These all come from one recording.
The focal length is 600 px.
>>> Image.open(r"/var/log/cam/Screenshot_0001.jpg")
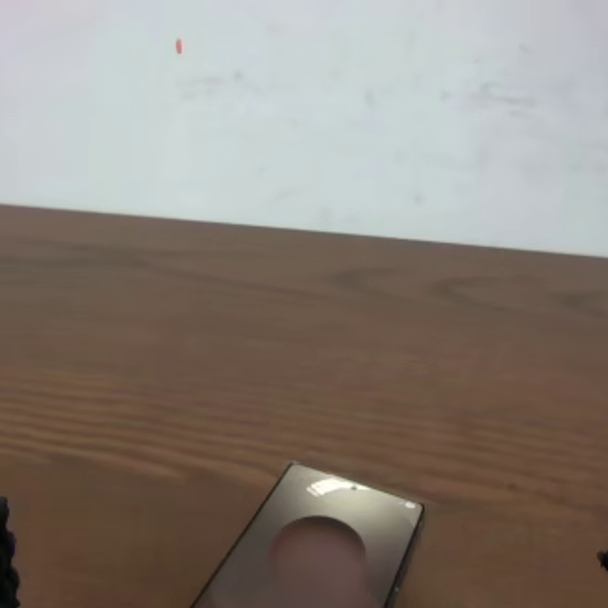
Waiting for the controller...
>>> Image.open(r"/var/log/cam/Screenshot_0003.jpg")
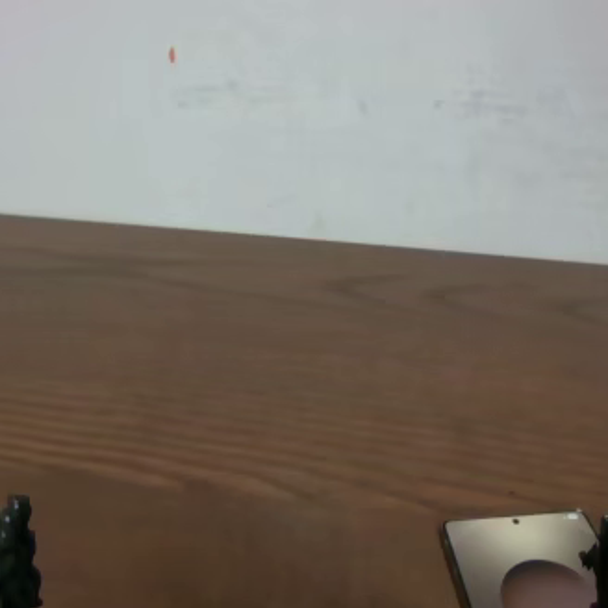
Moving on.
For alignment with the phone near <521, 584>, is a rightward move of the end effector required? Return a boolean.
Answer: True
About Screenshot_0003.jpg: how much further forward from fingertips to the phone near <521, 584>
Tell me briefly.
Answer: That'd be 128 millimeters.
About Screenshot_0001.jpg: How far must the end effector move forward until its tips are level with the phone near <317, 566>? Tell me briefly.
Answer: Roughly 129 millimeters.
